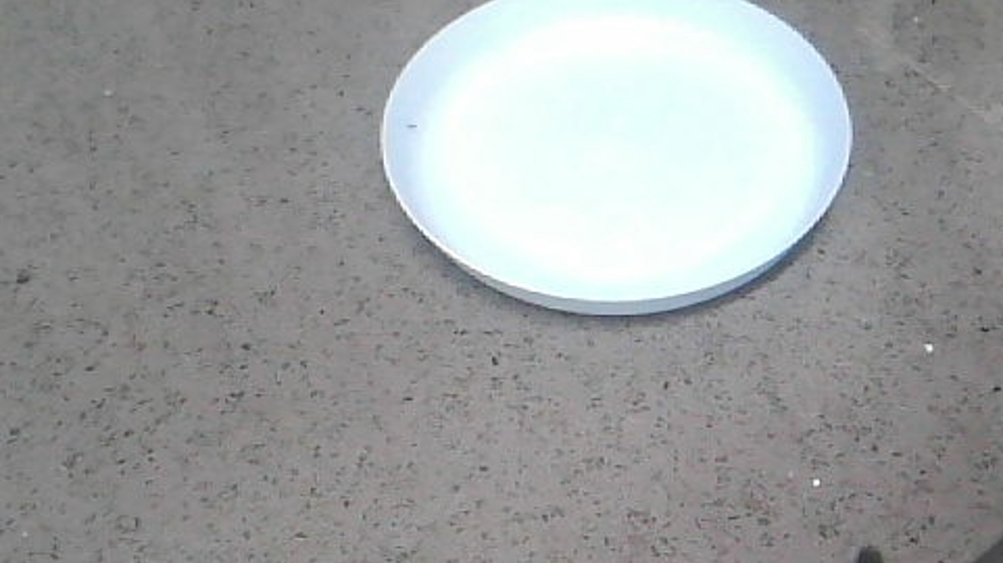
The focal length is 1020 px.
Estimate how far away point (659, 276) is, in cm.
37.8
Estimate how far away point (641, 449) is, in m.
0.344
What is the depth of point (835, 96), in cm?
41.0
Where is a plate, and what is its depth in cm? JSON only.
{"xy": [618, 142], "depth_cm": 41.9}
